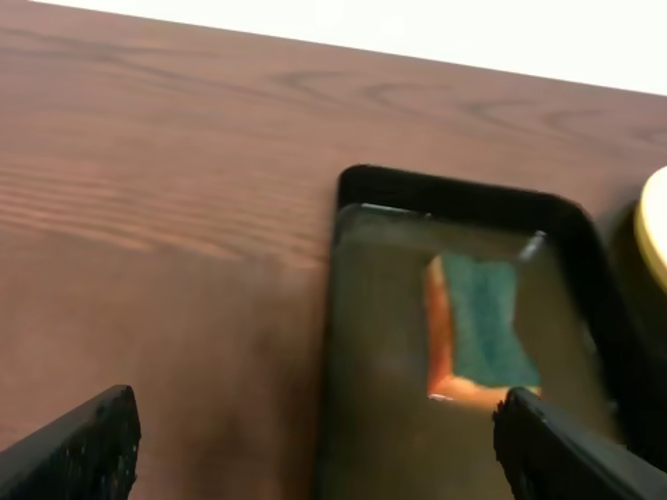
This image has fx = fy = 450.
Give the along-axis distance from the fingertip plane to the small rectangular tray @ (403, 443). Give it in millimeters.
98
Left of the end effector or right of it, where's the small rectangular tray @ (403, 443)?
right
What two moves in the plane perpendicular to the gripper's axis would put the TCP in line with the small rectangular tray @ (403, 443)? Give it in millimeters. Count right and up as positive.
45, -124
